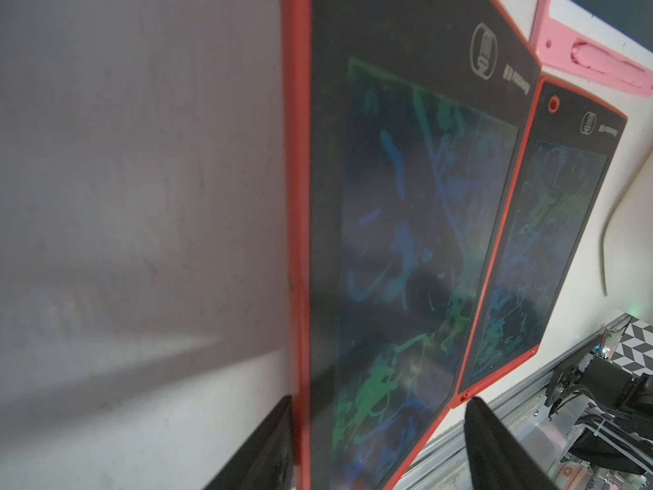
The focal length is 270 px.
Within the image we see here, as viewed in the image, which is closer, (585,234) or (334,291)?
(334,291)

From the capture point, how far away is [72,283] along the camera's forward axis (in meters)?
0.08

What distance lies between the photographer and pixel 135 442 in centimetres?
10.4

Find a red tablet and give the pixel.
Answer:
(400, 233)

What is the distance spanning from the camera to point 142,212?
8.3cm

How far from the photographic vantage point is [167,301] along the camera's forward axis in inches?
3.71

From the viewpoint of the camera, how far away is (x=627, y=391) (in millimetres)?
314

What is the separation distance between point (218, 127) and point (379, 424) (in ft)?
0.44

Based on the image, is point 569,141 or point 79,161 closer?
point 79,161

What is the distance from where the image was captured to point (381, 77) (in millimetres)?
66

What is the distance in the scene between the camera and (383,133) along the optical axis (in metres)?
0.07

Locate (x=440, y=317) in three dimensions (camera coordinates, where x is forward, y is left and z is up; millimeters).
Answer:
(131, -58, -35)

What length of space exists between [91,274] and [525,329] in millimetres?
284

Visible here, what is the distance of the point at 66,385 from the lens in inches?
3.54

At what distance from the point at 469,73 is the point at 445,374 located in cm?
14.7

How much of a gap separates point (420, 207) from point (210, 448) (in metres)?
0.12

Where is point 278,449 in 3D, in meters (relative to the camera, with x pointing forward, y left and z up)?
(0.071, 0.012, -0.049)

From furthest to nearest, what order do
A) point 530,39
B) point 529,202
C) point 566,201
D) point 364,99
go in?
point 566,201 > point 529,202 > point 530,39 > point 364,99
